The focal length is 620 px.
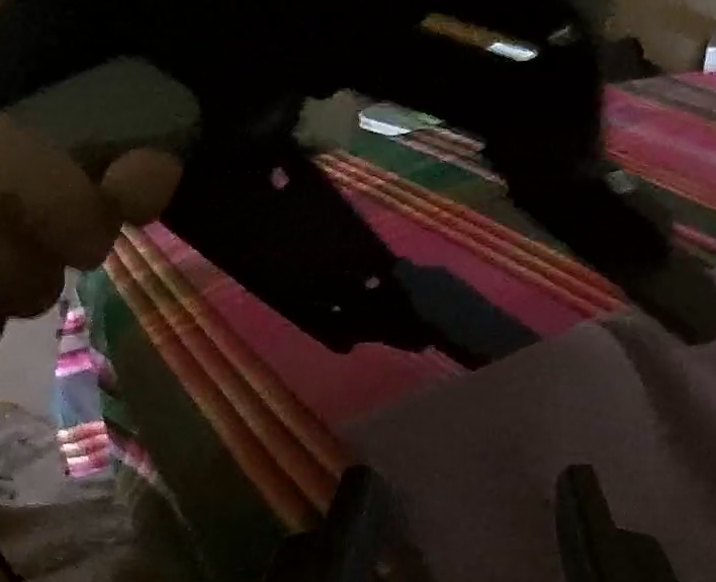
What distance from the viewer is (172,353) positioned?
0.803 feet

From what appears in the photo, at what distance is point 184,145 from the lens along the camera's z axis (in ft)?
0.393

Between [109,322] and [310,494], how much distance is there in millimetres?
145

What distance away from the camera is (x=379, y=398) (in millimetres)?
210

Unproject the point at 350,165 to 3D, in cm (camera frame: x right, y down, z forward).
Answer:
(-0.6, -8.0, 39.4)

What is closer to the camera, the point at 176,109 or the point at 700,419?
the point at 176,109

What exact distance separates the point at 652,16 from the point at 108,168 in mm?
1417

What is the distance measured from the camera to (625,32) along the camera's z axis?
1173mm

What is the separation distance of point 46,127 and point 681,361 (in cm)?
16.2

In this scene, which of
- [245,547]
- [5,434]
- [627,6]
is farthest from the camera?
[627,6]

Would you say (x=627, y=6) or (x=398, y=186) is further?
(x=627, y=6)

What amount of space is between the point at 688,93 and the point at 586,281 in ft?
1.259

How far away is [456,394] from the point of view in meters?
0.157

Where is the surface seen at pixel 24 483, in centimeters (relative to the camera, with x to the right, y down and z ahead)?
(-32.3, 17.2, 51.1)

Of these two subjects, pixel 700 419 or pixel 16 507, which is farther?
pixel 16 507

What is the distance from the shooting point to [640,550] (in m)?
0.087

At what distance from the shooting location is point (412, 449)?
0.496 ft

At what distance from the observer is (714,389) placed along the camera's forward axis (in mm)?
146

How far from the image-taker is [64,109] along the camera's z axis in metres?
0.101

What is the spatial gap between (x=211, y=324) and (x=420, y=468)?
138mm

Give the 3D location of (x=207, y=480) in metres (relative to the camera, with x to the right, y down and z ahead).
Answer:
(-0.049, 0.059, 0.189)

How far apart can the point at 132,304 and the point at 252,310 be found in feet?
0.208

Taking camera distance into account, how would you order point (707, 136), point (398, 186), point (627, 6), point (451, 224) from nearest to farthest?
point (451, 224), point (398, 186), point (707, 136), point (627, 6)
